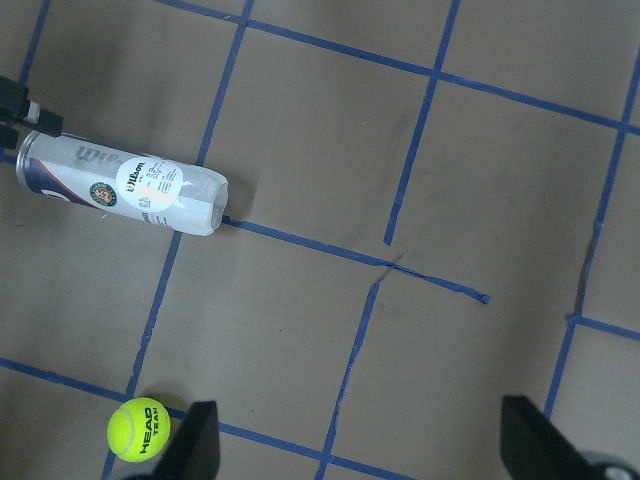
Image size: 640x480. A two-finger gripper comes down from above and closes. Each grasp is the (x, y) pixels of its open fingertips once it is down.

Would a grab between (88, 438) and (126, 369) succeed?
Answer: No

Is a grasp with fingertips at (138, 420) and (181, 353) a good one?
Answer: No

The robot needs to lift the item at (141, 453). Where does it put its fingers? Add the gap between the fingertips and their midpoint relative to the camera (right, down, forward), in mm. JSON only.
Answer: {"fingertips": [[116, 399], [167, 455]], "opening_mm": 86, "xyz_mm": [-202, 209, 521]}

